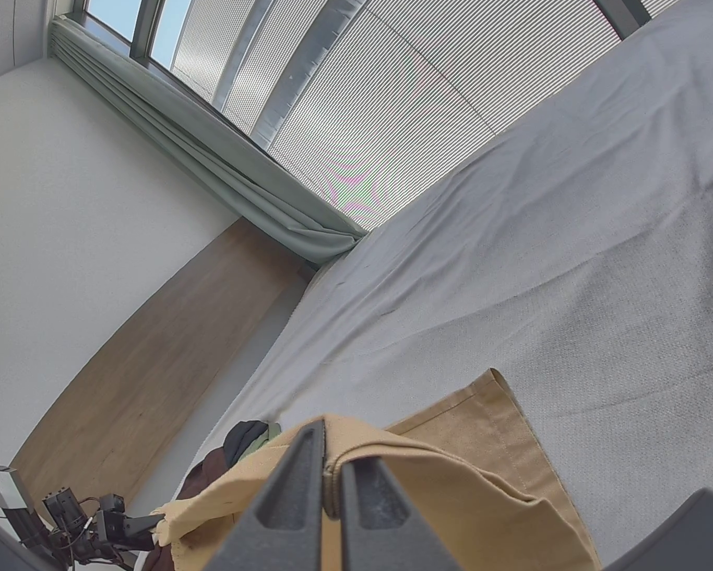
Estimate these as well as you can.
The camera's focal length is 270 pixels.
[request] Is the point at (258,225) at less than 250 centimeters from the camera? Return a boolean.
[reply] True
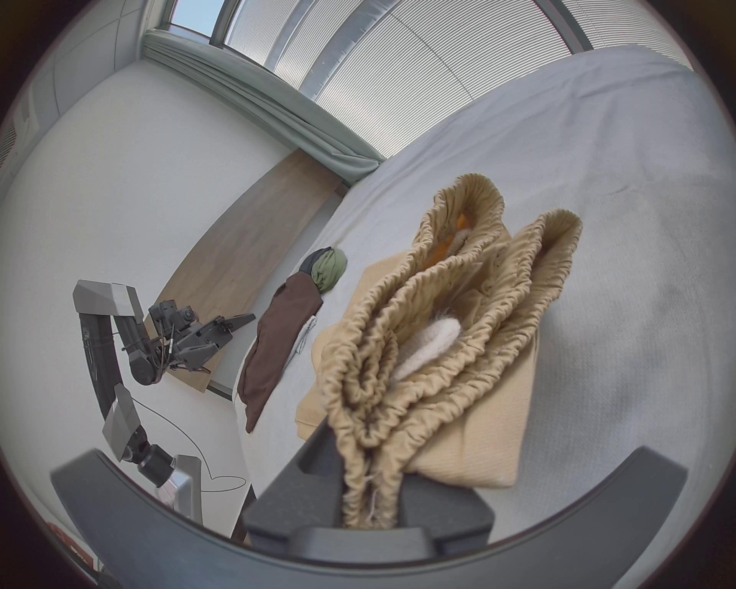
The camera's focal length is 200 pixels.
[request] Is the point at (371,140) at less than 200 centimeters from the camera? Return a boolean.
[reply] True
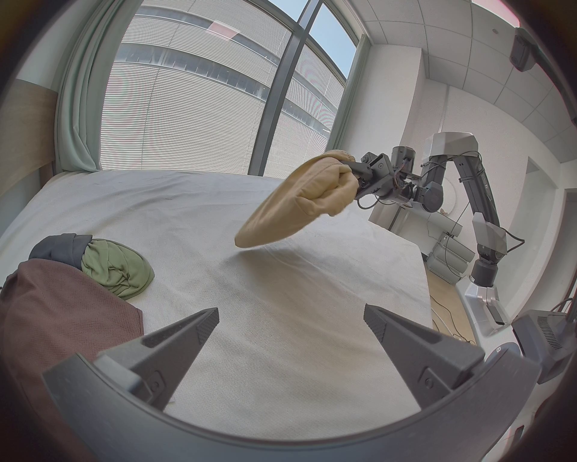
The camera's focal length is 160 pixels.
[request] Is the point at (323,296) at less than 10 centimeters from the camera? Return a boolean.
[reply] False
